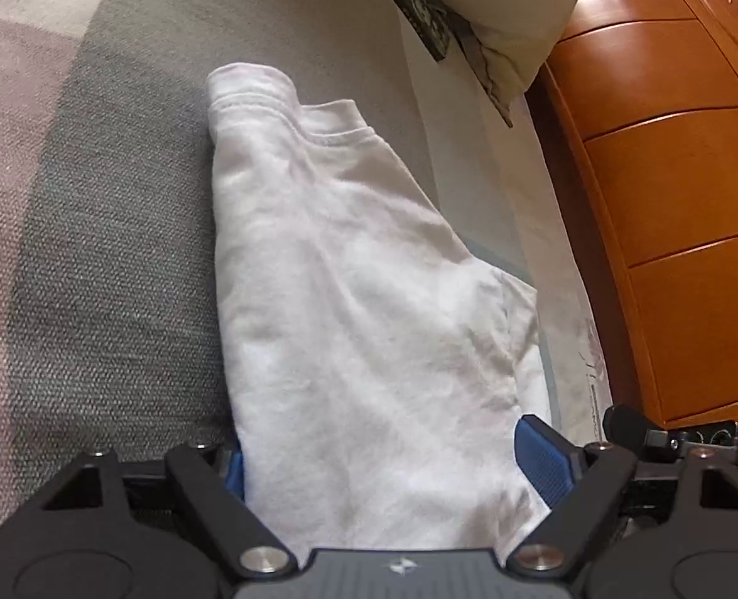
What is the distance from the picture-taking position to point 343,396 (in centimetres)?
15.2

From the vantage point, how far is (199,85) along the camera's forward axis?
0.539 ft

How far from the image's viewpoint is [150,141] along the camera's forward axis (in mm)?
140

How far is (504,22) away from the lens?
1.610 ft

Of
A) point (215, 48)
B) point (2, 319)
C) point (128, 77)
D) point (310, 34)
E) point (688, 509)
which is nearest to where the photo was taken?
point (688, 509)

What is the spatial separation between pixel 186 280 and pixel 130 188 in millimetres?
35

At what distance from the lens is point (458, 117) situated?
0.426m

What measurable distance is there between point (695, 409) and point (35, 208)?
2.585 feet

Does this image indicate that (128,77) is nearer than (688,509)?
No

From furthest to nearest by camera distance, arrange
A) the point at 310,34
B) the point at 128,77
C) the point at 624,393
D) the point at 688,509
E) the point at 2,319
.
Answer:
the point at 624,393
the point at 310,34
the point at 128,77
the point at 2,319
the point at 688,509

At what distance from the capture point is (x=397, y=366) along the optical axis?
0.186m

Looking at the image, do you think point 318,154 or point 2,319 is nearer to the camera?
point 2,319

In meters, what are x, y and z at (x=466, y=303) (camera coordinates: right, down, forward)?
(0.052, 0.002, 0.250)

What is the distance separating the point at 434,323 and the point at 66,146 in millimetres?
168

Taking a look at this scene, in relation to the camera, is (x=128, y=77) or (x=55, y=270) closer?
(x=55, y=270)

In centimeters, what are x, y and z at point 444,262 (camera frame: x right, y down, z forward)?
(4.1, -2.1, 25.6)

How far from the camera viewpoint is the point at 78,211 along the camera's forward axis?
114mm

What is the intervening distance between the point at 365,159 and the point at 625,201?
67.1 cm

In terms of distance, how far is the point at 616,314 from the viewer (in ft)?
2.229

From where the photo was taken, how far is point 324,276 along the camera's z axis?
16.1 centimetres

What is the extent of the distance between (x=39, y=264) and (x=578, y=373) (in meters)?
0.505

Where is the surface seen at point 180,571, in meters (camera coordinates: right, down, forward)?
(-0.028, 0.039, 0.056)

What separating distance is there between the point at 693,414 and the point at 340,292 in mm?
677
